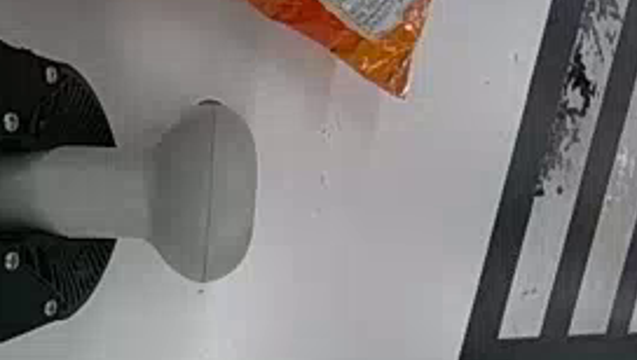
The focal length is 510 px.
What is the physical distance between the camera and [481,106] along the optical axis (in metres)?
0.418

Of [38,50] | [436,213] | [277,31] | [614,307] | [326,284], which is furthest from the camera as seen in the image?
[614,307]

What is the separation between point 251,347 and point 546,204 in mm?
2218

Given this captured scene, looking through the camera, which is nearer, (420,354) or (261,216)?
(261,216)

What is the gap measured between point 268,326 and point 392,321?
0.396 feet

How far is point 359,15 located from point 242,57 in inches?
2.46

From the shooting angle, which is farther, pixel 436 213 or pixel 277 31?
pixel 436 213

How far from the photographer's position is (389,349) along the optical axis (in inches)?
15.41

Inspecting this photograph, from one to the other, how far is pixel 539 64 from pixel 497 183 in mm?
1769

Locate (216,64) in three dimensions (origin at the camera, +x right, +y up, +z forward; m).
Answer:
(-0.051, 0.058, 0.253)

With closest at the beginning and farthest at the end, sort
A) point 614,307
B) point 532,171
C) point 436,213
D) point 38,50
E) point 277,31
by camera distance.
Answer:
point 38,50 < point 277,31 < point 436,213 < point 532,171 < point 614,307

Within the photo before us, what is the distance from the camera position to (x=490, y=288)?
81.52 inches

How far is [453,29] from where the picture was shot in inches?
14.88

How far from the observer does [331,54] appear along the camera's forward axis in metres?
0.303

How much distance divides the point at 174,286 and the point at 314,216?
0.099 meters

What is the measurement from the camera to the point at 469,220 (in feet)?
1.429

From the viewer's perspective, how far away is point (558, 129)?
7.270 feet

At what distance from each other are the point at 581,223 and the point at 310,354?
101.04 inches

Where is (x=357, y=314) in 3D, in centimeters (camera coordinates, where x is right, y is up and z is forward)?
(2.6, -9.4, 35.9)

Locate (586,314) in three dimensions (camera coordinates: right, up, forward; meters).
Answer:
(1.412, -0.716, 2.808)

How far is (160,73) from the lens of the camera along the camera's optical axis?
0.233 m

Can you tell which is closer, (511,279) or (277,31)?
(277,31)

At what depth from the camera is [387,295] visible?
0.378 m
